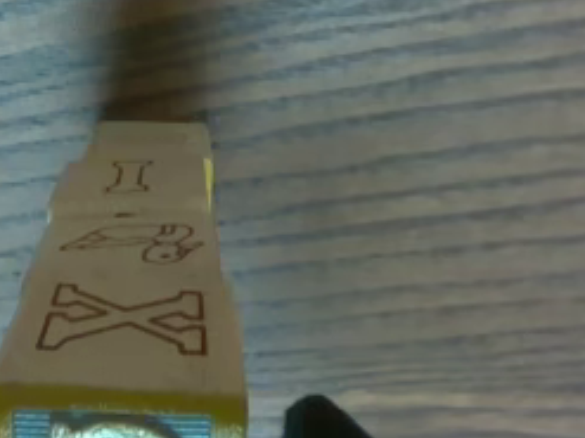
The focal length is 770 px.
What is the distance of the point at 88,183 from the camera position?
15.1cm

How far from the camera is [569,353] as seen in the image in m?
0.238

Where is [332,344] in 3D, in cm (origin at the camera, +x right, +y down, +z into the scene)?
(1.0, 3.5, 22.7)

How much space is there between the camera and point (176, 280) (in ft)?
0.364

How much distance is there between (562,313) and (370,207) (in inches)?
2.47

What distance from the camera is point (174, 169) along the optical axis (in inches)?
6.29

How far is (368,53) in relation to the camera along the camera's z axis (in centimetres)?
19.7

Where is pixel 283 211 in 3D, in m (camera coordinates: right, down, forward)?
(-0.003, -0.002, 0.210)

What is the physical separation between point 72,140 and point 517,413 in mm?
150

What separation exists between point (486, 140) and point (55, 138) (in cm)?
11.2

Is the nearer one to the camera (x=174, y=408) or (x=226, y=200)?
(x=174, y=408)

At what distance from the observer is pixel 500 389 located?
0.239 metres

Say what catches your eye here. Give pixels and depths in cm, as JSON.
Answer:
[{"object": "tower", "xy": [126, 297], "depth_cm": 10.5}]

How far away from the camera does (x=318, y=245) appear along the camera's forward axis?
0.706 ft

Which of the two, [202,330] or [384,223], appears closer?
[202,330]

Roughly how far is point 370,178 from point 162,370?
0.425 feet

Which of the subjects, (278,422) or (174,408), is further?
(278,422)

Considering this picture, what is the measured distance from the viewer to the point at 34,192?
19.8 cm
